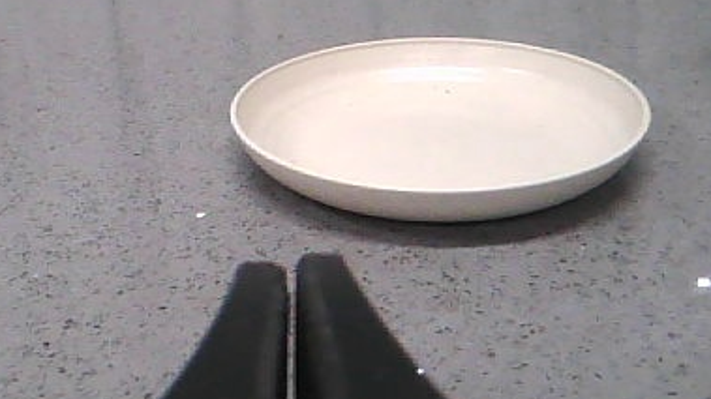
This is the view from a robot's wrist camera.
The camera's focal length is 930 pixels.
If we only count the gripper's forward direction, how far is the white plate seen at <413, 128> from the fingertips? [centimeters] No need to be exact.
About 33 centimeters.
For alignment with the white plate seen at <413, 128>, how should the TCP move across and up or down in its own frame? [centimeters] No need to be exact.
Right: 7 centimeters and down: 12 centimeters.
